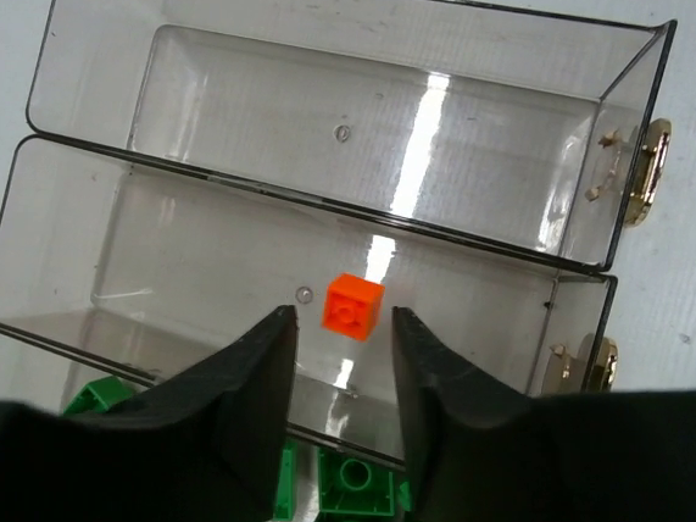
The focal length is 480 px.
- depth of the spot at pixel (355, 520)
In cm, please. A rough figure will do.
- 20cm
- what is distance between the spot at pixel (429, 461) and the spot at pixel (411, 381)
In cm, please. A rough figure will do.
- 2cm
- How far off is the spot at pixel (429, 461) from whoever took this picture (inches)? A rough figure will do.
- 3in
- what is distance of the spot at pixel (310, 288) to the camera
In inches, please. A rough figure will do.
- 9in
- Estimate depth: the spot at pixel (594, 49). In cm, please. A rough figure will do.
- 16cm
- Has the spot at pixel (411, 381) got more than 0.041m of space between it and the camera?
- yes
